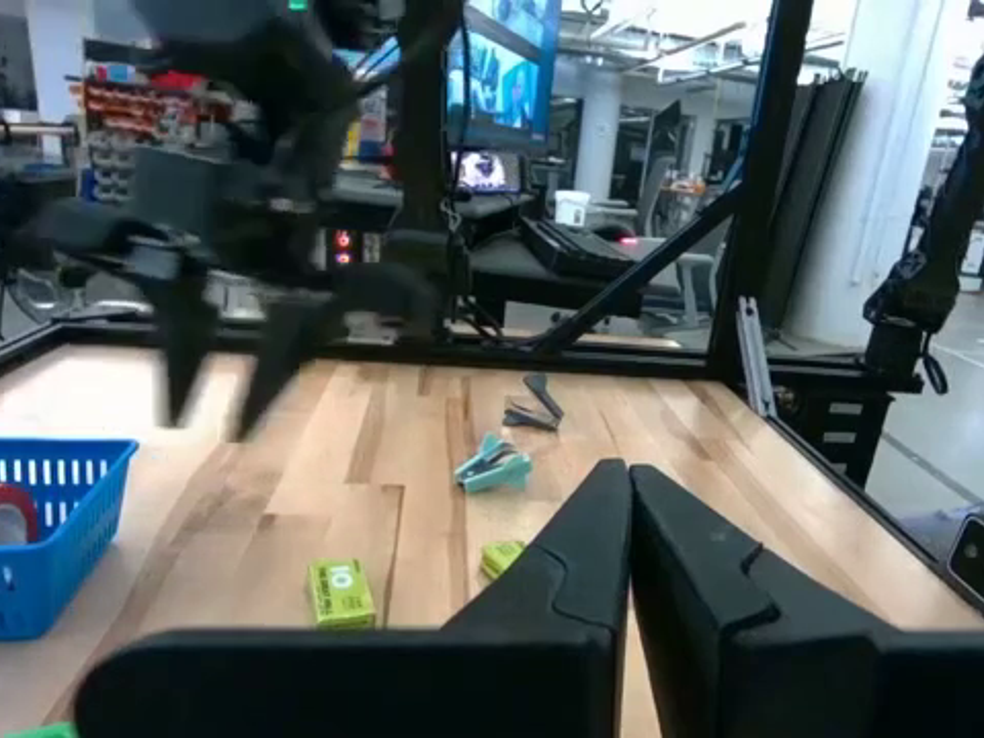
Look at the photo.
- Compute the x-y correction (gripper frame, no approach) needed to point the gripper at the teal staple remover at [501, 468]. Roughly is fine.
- Left by 63 mm, down by 188 mm.
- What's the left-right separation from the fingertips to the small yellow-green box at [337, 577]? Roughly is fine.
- Left by 137 mm.
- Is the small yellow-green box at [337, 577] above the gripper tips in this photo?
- No.
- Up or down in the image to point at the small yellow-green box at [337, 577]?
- Down.
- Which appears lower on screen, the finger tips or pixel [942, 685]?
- Pixel [942, 685].
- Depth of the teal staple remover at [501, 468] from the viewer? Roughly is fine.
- Around 515 mm.
